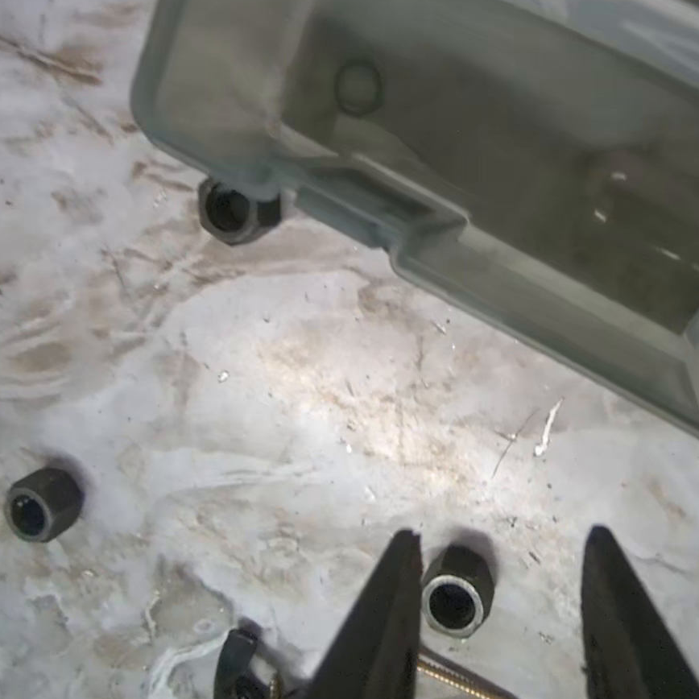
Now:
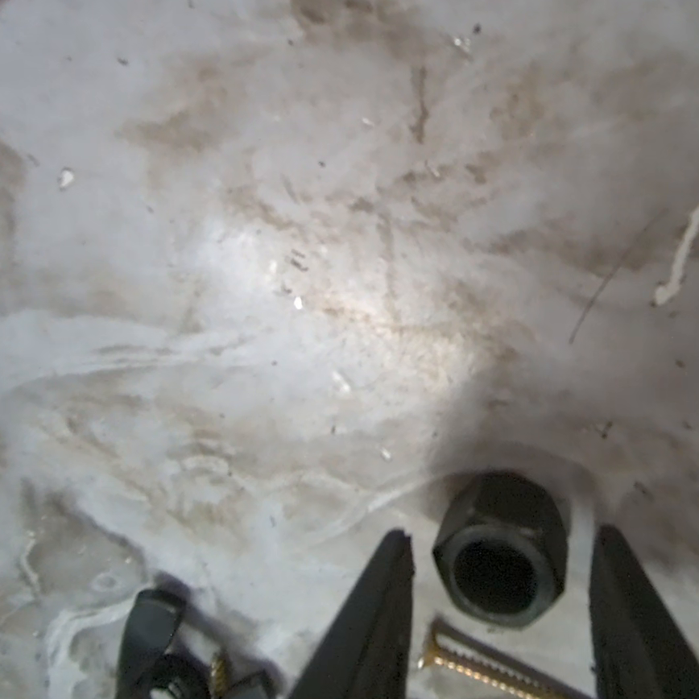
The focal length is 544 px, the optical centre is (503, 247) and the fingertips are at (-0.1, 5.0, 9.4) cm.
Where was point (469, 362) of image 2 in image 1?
[441, 483]
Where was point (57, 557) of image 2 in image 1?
[172, 609]
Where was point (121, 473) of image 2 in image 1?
[227, 549]
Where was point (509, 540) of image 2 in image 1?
[460, 584]
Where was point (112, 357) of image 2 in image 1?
[233, 477]
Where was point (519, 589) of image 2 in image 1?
[464, 615]
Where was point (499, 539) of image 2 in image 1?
[455, 583]
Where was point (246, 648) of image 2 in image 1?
[293, 671]
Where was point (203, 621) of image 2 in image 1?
[267, 652]
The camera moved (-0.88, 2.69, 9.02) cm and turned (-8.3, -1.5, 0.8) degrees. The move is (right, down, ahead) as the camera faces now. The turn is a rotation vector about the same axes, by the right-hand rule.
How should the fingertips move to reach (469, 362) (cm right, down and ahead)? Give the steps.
Match in image 1: (441, 483)
Lens distortion: small, but non-square pixels can throw off triangulation
Depth by eye ≈ 9.5 cm
Right of the camera = (x − centre x) × depth / focal length = (469 − 503) × 9.5 / 544 = -0.6 cm
Down from the camera = (y − centre y) × depth / focal length = (362 − 247) × 9.5 / 544 = 2.0 cm
Offset = (right, down, depth) − fingertips = (-0.6, 2.0, 9.5) − (-0.1, 5.0, 9.4) = (-0.5, -3.0, 0.1) cm
Between the fingers? no
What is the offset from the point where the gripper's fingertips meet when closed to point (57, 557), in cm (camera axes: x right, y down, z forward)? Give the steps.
Match in image 1: (172, 609)
Lens distortion: small
Corrected for the turn = (172, 609) rotated by (8.3, 1.5, -0.8) degrees = (220, 504)
Disparity in x = 220 − 57 = 163 px
Pixels from centre = 220 − 503 = -283 px
Depth = (focal length × move right − pixels from centre × move ahead) / disparity = (544 × (-0.88) − (-283) × 9.02) / 163 = (-478.72 − (-2552.66)) / 163 = 2073.94 / 163 = 12.7 cm
Right of the camera ≈ -10.4 cm
Down from the camera ≈ 6.8 cm
Offset = (right, down, depth) − fingertips = (-10.4, 6.8, 12.7) − (-0.1, 5.0, 9.4) = (-10.3, 1.8, 3.3) cm
Between the fingers? no
